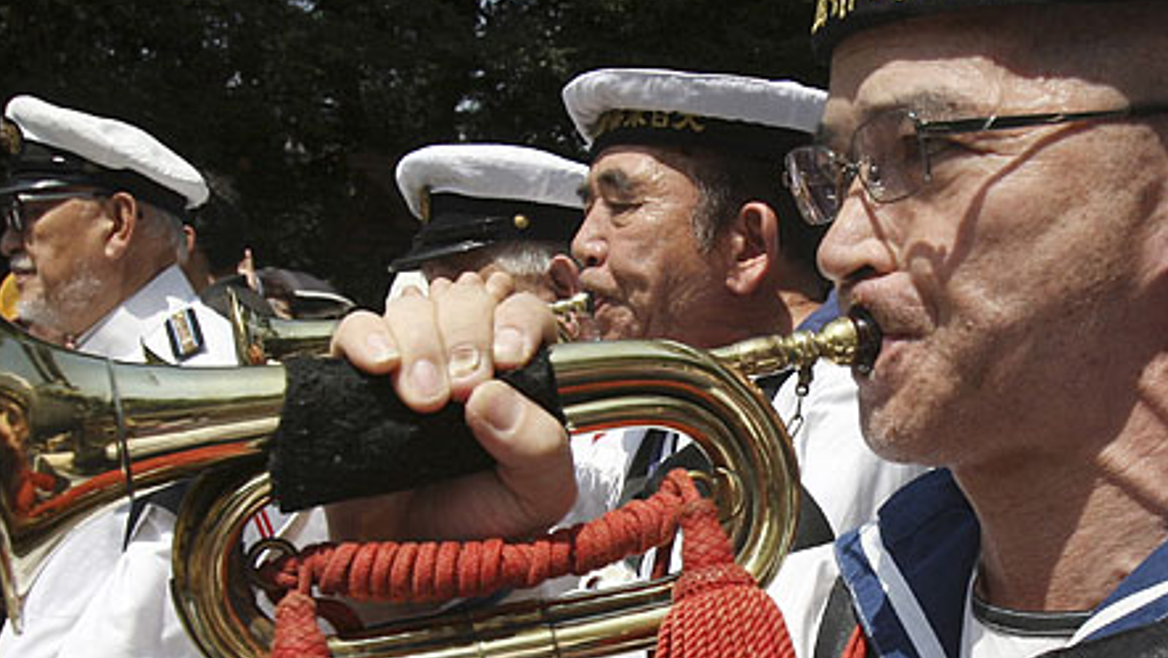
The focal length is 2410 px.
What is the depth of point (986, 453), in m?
0.966
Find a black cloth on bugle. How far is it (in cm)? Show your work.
Pixel: (376, 434)
Edges: (270, 450), (561, 408)
Span in the image = √((561 − 270)² + (450 − 408)²) = 294 px
True span ≈ 11.4 cm
Depth = focal length × true span / span in the image = 2410 × 11.4 / 294 = 93.4 cm
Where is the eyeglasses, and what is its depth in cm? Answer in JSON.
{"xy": [915, 146], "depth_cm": 95.4}
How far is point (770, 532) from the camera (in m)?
1.032
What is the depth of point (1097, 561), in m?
0.972
